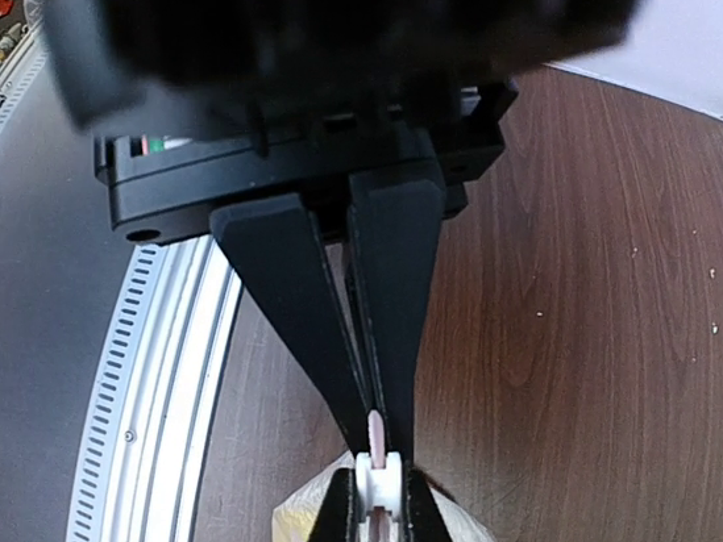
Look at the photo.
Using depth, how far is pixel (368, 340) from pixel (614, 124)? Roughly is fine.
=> 0.57 metres
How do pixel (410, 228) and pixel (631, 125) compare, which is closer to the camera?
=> pixel (410, 228)
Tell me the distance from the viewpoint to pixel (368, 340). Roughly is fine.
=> 0.10 metres
